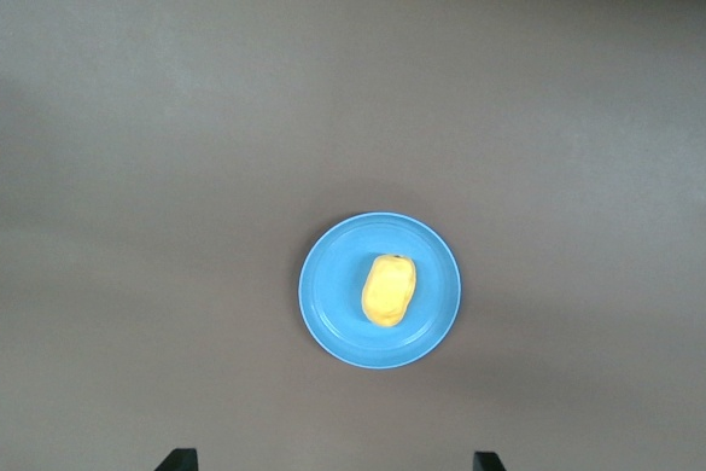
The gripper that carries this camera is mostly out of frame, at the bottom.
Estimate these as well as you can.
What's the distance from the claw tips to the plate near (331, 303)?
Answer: 0.427 m
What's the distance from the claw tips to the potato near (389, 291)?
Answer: 0.388 m
